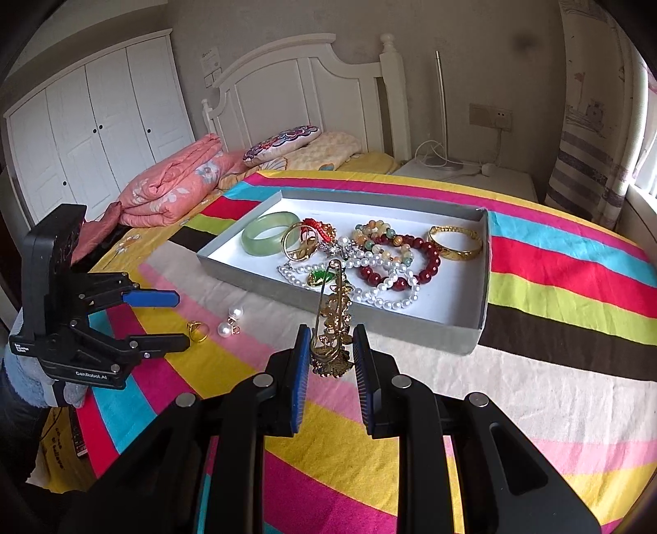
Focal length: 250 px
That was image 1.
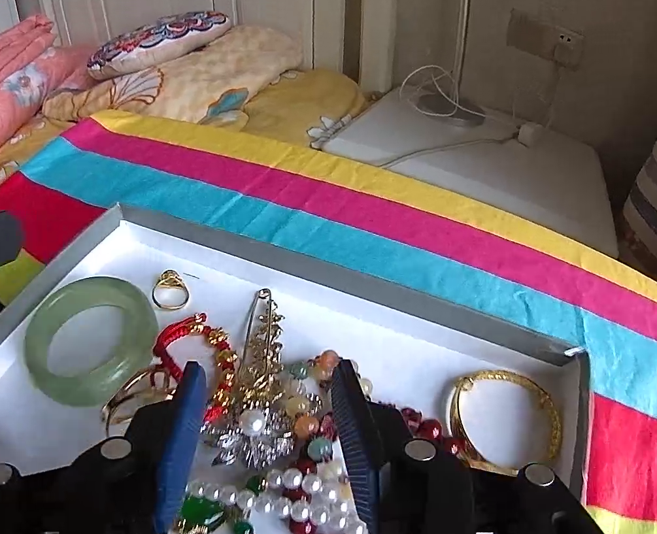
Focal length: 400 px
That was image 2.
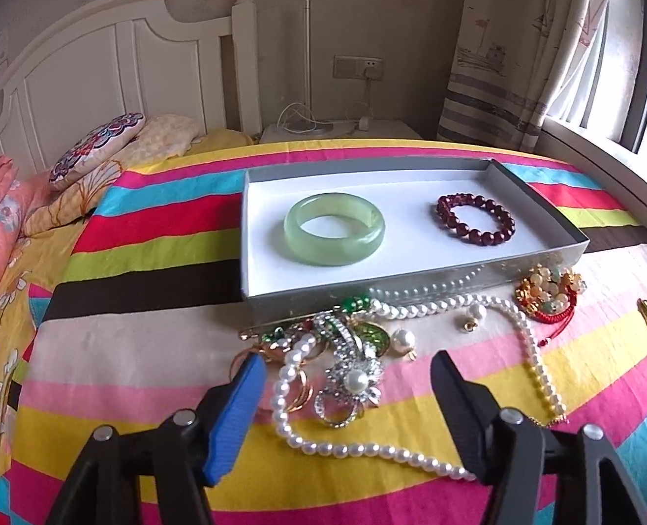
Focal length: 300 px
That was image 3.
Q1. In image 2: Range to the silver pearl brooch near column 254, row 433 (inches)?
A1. 6 inches.

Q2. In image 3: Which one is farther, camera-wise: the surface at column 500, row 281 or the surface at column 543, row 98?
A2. The surface at column 543, row 98.

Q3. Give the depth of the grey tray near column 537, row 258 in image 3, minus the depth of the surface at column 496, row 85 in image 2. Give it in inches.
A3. -24 inches.

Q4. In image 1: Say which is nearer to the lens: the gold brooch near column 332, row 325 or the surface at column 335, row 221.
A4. The gold brooch near column 332, row 325.

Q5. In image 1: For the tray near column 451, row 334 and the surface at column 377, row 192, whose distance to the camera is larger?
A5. The surface at column 377, row 192.

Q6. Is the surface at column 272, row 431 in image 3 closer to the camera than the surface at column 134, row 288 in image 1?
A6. Yes.

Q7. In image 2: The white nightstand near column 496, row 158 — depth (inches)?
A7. 26 inches.

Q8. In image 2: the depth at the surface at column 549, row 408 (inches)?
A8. 7 inches.

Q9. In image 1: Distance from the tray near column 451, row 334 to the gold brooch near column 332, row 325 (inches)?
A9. 3 inches.

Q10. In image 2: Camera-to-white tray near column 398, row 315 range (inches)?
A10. 8 inches.

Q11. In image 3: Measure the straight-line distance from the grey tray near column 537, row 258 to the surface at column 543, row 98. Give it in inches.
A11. 22 inches.

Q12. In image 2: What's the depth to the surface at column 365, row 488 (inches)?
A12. 3 inches.

